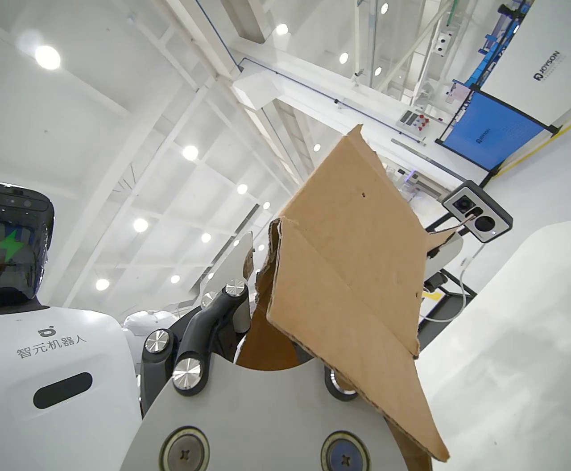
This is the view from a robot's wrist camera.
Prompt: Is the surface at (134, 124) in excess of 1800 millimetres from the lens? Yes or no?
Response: yes

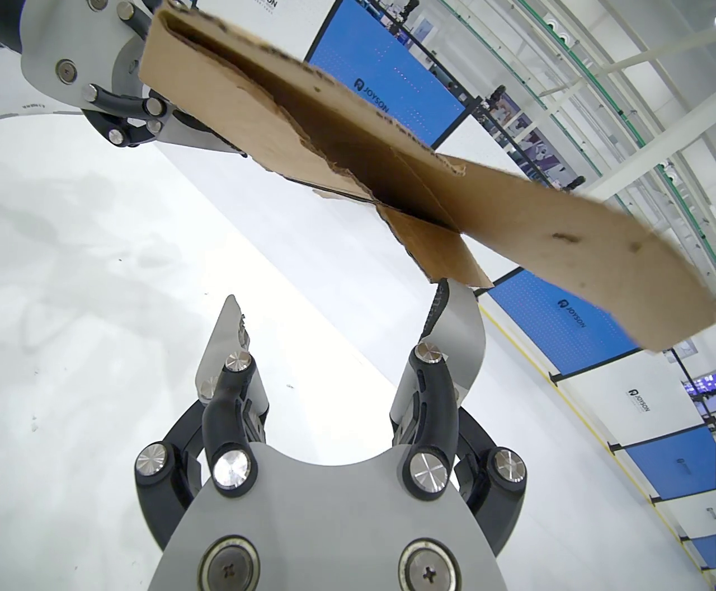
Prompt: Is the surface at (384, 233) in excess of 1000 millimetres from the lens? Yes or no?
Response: yes

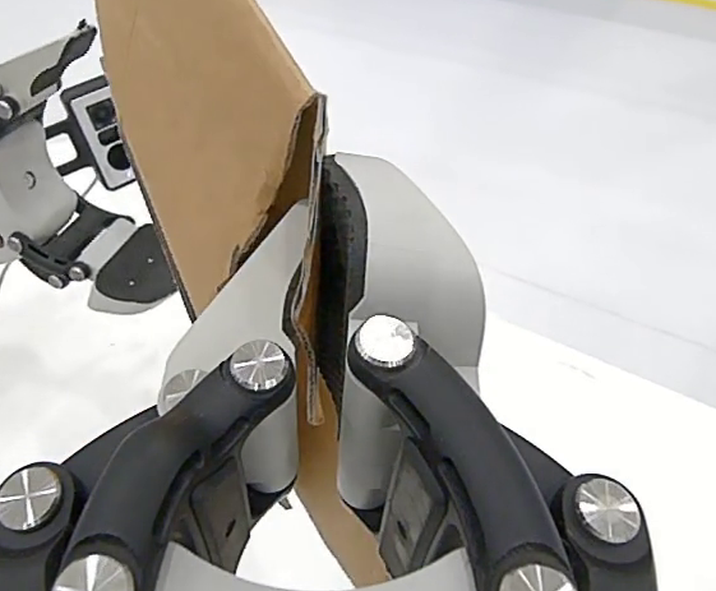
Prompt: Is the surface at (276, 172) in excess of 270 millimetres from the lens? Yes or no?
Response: no

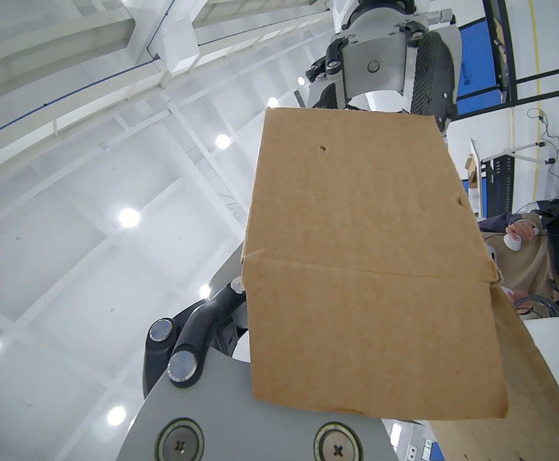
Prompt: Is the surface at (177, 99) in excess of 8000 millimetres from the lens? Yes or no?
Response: no

